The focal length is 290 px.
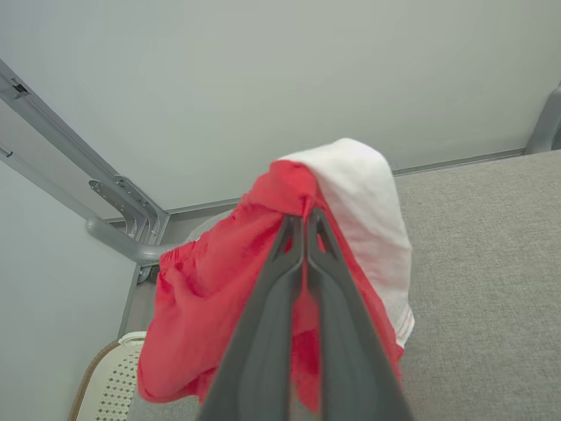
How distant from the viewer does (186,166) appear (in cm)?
68.0

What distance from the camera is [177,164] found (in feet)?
2.212

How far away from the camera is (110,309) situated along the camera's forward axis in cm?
62.6

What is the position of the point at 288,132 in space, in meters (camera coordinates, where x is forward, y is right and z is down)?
(0.592, 0.018, -0.164)

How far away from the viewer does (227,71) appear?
1.610 ft

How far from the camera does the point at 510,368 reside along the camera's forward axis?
0.610ft

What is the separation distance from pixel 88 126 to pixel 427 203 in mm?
648

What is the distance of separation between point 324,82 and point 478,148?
393mm

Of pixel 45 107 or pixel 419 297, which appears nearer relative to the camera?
pixel 419 297

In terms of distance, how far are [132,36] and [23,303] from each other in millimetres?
463

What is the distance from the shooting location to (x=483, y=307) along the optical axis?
0.698 feet

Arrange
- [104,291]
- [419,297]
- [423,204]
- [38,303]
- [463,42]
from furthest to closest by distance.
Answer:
[104,291] → [38,303] → [463,42] → [423,204] → [419,297]

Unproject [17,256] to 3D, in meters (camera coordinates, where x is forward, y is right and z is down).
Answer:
(0.472, -0.429, 0.075)

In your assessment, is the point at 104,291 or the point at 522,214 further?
the point at 104,291

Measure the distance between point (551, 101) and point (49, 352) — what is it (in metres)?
1.021

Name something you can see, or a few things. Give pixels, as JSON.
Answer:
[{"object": "garment", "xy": [202, 292]}]

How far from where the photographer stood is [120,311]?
0.648m

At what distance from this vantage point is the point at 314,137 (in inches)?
23.63
